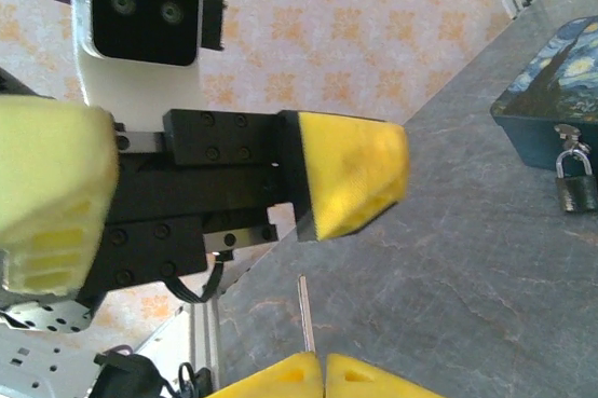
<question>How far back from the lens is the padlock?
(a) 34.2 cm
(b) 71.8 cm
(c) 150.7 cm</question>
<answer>(a)</answer>
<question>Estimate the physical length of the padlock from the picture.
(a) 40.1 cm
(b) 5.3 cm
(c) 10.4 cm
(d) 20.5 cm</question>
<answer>(b)</answer>
